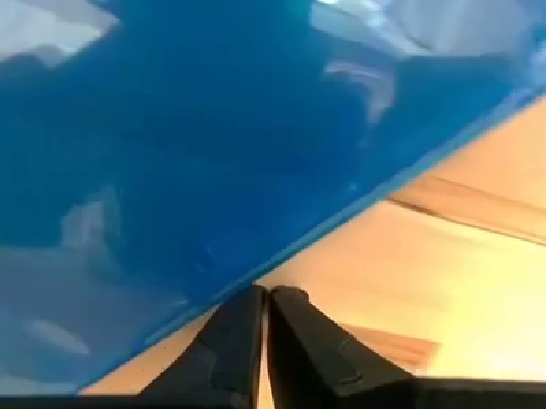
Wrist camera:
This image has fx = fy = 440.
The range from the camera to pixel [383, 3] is 83 mm.
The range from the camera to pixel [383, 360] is 67 mm.
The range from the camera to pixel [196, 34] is 79 mm.
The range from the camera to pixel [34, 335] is 100 mm.
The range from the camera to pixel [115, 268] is 96 mm.
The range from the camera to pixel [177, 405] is 33 mm.
